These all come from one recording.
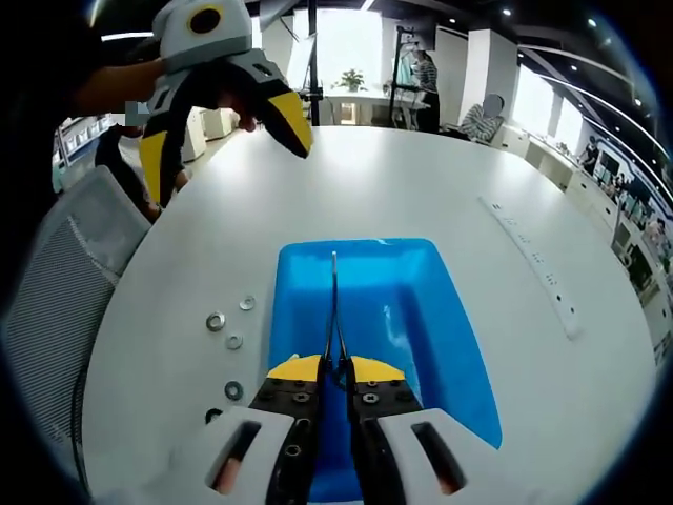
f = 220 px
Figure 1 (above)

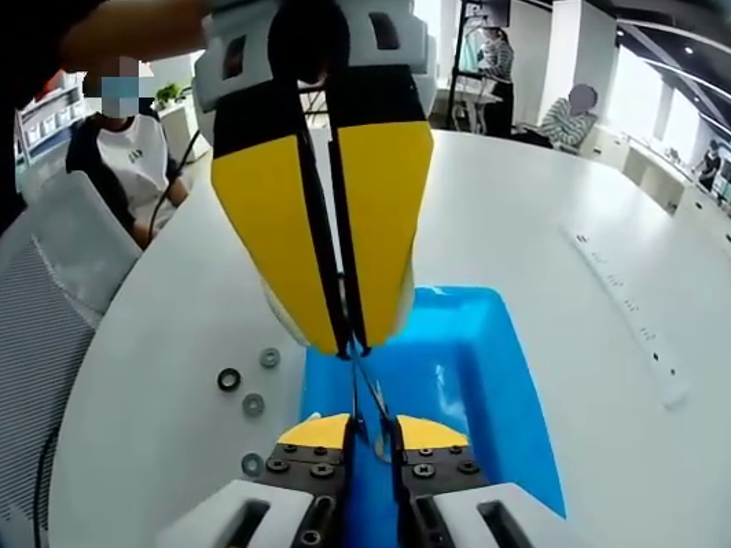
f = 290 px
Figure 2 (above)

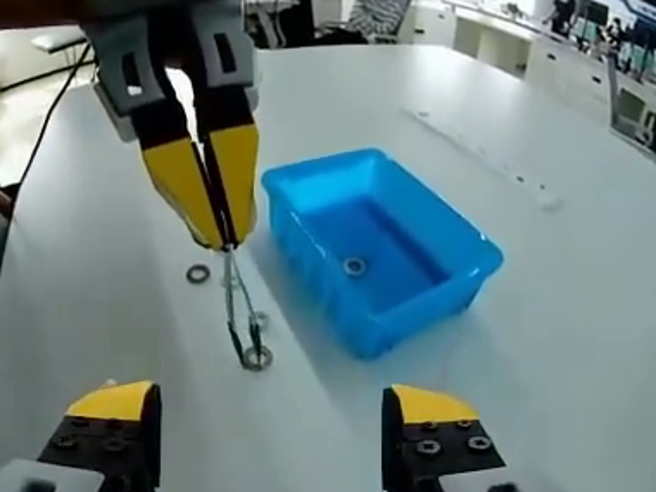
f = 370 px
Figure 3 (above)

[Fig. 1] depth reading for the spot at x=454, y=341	12.6 cm.
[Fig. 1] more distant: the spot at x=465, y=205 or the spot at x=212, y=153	The spot at x=212, y=153.
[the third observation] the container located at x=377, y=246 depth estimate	31.4 cm.
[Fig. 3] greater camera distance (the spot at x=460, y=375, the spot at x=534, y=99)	The spot at x=534, y=99.
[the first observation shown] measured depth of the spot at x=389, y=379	8.1 cm.
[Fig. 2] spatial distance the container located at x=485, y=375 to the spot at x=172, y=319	26.8 cm.
